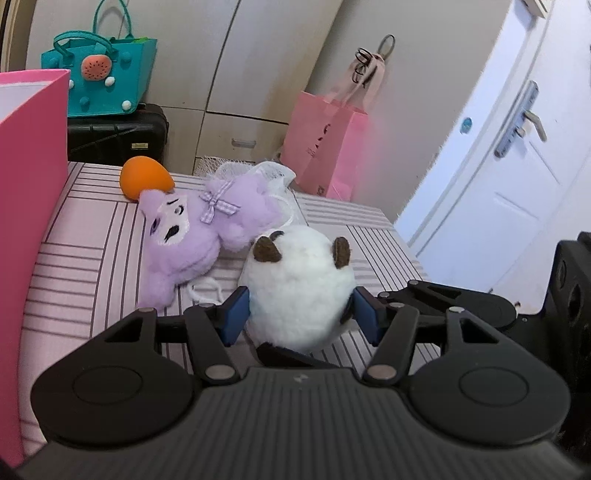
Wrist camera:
Which is more close to camera, the white door at pixel (517,166) or the purple plush at pixel (185,236)? Answer: That would be the purple plush.
Which is nearest the camera out of the point at (90,220) and the teal bag at pixel (107,78)? Answer: Closer: the point at (90,220)
I'd like the distance from the camera to the orange ball at pixel (146,177). A rough figure will do. Answer: The camera is 21 cm from the orange ball at pixel (146,177).
